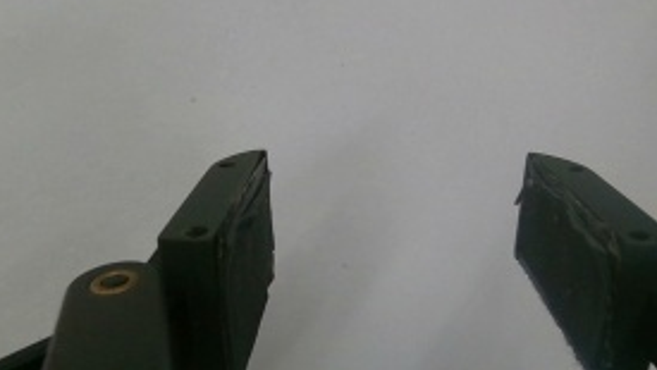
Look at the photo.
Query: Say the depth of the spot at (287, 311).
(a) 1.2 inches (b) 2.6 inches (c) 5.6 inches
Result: c
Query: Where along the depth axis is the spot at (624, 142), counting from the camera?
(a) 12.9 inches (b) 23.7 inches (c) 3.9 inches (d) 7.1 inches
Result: d
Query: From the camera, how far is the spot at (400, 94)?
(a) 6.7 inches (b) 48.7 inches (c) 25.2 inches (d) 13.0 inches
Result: a
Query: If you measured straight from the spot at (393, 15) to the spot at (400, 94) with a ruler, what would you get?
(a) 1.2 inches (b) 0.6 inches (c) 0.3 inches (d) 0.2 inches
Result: a
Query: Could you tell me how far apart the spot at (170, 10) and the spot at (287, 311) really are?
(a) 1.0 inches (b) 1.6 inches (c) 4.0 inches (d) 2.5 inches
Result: c
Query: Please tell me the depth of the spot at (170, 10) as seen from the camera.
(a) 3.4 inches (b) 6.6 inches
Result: b
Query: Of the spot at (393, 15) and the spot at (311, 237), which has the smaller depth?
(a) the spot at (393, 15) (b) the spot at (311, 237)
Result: b
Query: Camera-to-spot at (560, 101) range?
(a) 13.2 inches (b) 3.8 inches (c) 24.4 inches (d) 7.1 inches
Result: d
